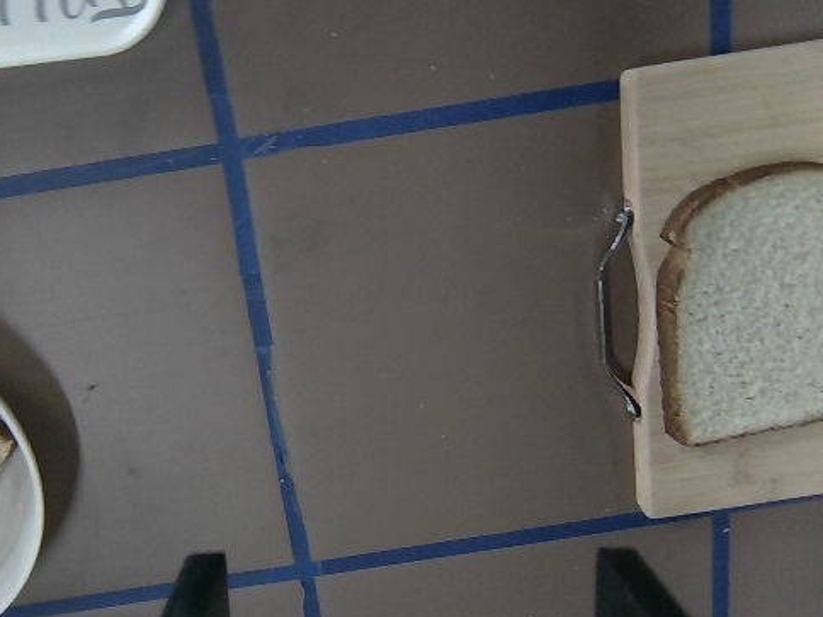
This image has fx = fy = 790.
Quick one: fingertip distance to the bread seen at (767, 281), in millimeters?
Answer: 304 millimeters
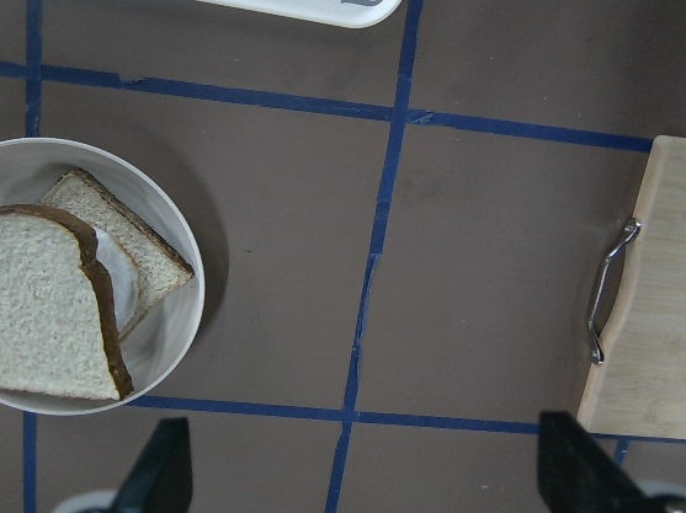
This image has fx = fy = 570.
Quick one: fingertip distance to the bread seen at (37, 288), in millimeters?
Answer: 280 millimeters
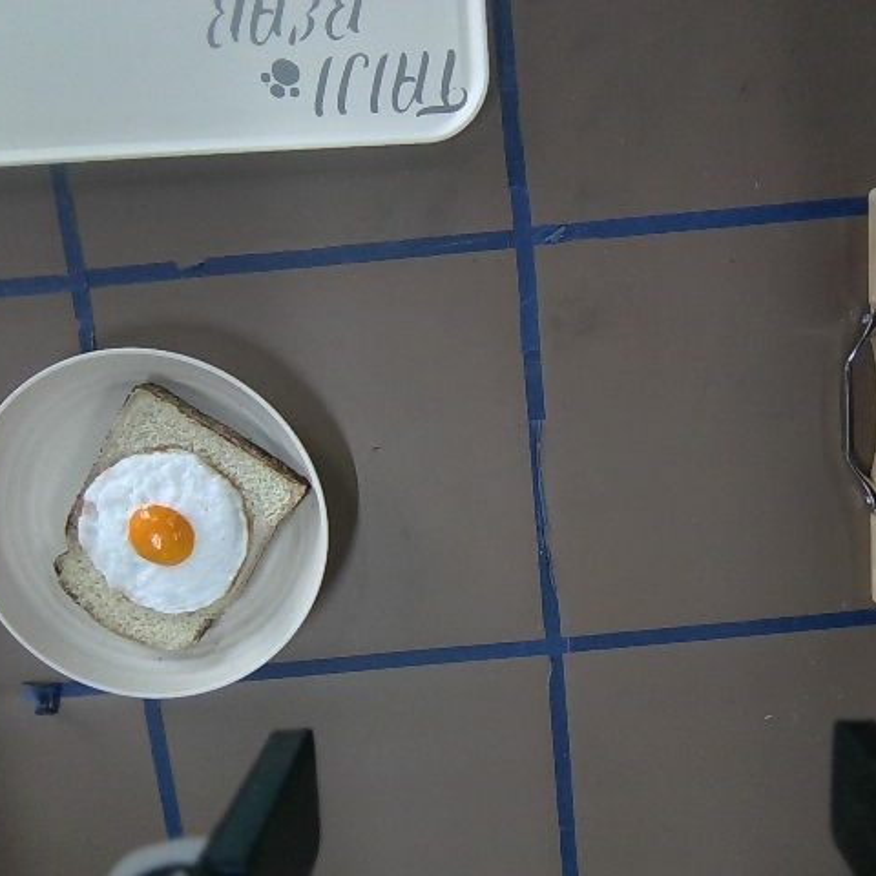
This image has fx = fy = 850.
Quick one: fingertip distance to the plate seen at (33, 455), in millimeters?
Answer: 419 millimeters
